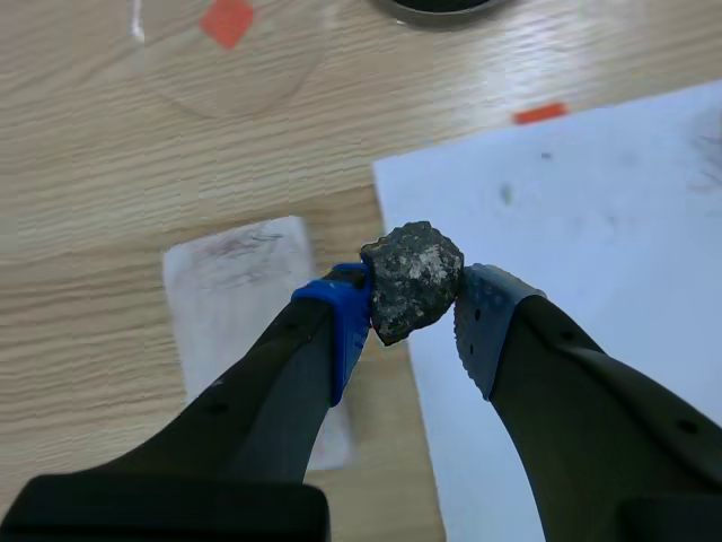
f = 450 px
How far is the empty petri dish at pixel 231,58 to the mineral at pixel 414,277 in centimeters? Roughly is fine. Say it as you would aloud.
Fourteen centimetres.
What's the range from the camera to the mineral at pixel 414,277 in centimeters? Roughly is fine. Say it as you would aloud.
Eleven centimetres.
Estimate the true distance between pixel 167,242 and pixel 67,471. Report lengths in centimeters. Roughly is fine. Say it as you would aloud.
Eleven centimetres.
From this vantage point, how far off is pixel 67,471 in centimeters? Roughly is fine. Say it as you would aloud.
Twenty centimetres.
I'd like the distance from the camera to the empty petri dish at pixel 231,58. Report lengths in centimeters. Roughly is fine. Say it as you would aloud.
Nineteen centimetres.
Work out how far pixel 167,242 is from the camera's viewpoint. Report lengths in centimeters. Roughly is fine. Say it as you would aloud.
Nineteen centimetres.
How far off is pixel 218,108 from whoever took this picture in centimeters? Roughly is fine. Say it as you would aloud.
Nineteen centimetres.
